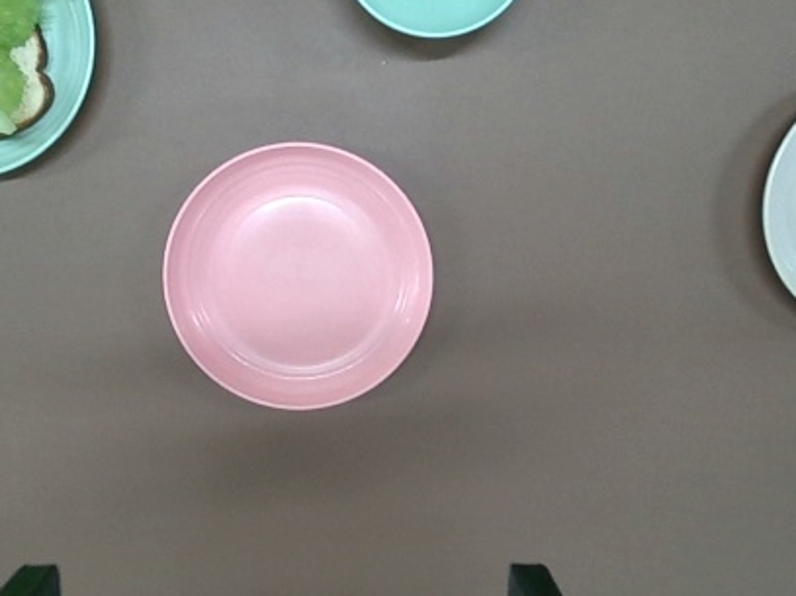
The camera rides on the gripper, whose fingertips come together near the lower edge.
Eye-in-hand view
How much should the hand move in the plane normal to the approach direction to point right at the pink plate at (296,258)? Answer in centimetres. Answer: 2.0 left and 5.4 up
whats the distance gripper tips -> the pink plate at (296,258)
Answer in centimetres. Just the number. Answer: 42.2
